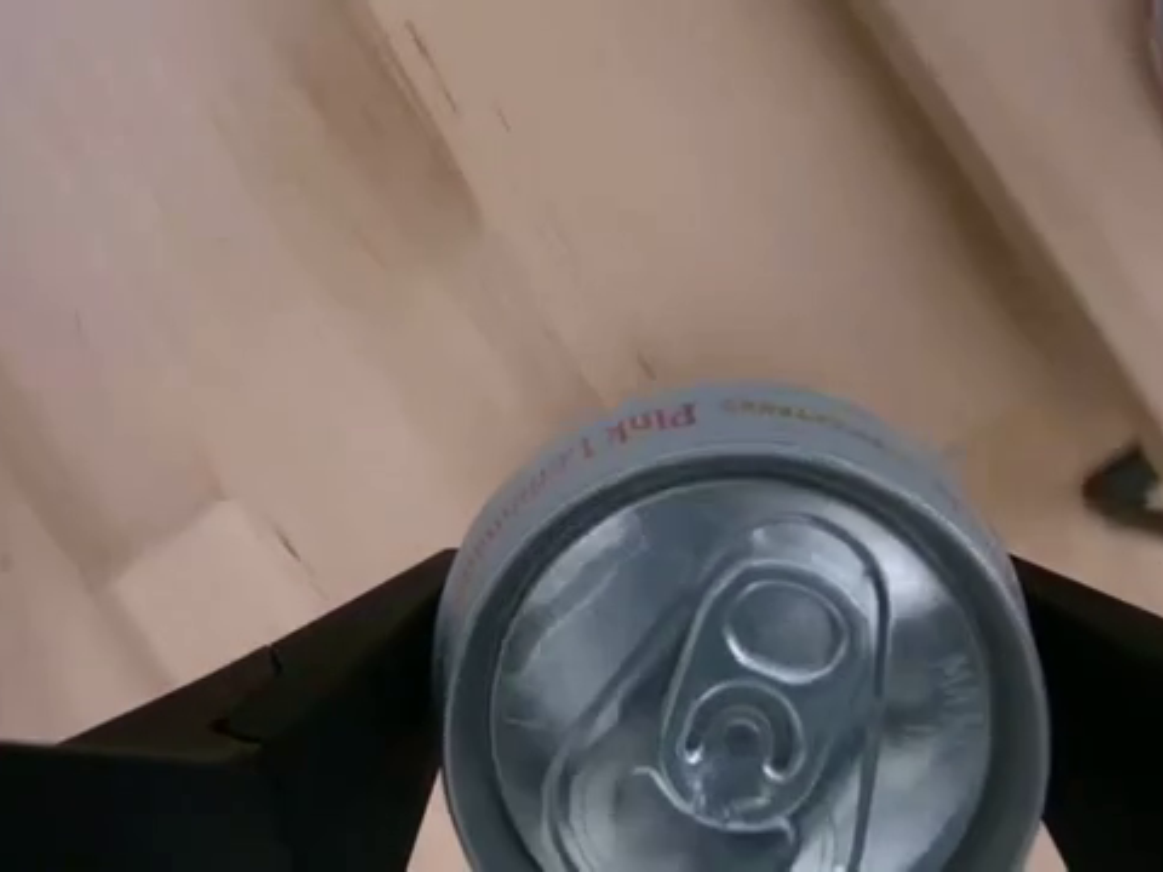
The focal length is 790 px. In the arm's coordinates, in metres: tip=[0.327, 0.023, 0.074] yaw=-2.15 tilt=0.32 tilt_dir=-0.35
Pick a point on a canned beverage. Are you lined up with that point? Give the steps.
Canned beverage: pixel (735, 652)
Going straight down, the gripper lands at: (728, 574)
Offset right in the picture ≈ 0.000 m
Offset up in the picture ≈ -0.001 m
Picture right, in the arm's axes = (cos(yaw), sin(yaw)) = (cos(-2.15), sin(-2.15)) = (-0.547, -0.837)
Picture up, in the arm's axes = (-sin(yaw), cos(yaw)) = (0.837, -0.547)
Move = offset right × picture right + offset up × picture up = 0.000 × (-0.547, -0.837) + (-0.001) × (0.837, -0.547) = (-0.001, 0.001) m
New position = tip + move = (0.327, 0.023) + (-0.001, 0.001) = (0.326, 0.024) m
Length of the move = √((-0.001)² + 0.001²) = 0.001 m
Lined up (within 0.02 m)? 0.001 < 0.02, so yes
